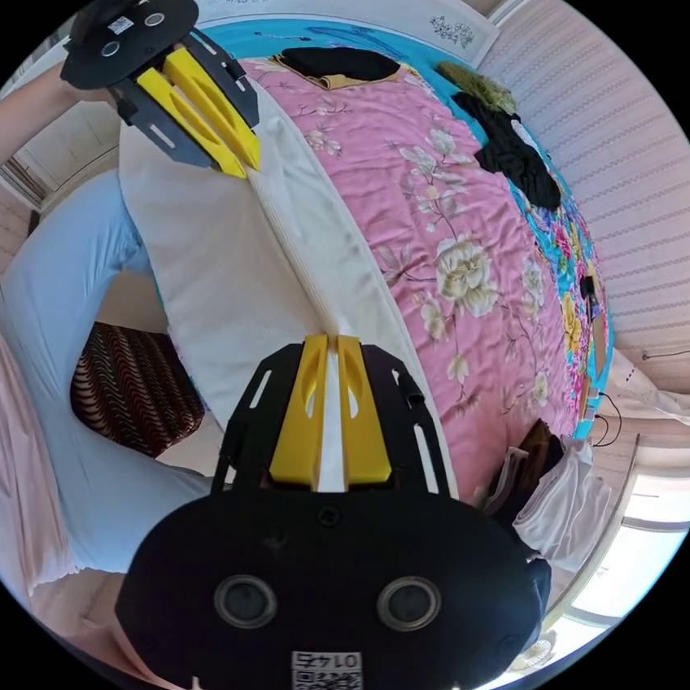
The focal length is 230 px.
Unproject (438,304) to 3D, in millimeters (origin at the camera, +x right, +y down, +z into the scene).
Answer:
(146, -62, 337)

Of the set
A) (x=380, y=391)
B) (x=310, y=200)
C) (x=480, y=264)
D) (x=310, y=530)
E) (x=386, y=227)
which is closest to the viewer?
(x=310, y=530)

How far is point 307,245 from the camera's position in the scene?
26.7 centimetres

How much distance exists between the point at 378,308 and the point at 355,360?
207mm

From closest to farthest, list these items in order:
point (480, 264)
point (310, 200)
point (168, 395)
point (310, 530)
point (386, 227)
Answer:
point (310, 530) < point (310, 200) < point (386, 227) < point (480, 264) < point (168, 395)

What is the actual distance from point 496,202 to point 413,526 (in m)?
0.626

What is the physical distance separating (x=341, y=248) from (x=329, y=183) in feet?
0.336

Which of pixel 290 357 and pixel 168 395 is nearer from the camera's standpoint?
pixel 290 357

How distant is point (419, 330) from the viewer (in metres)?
0.320

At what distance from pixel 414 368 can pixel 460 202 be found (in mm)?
358

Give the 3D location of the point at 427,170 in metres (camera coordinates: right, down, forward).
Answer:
(0.170, -0.344, 0.360)

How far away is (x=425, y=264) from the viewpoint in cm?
33.7

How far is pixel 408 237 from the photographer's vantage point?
332 mm

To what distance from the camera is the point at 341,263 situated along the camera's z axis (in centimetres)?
28.2

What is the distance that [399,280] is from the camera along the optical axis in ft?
1.045

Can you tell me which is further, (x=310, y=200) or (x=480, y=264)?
(x=480, y=264)

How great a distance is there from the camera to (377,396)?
84mm

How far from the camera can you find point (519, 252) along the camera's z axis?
0.419m

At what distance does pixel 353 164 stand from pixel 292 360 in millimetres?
371

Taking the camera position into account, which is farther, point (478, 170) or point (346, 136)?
point (478, 170)

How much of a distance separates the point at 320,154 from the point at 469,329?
37.7 cm

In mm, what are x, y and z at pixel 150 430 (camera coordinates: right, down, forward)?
(-389, 178, 340)

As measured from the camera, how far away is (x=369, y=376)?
93mm
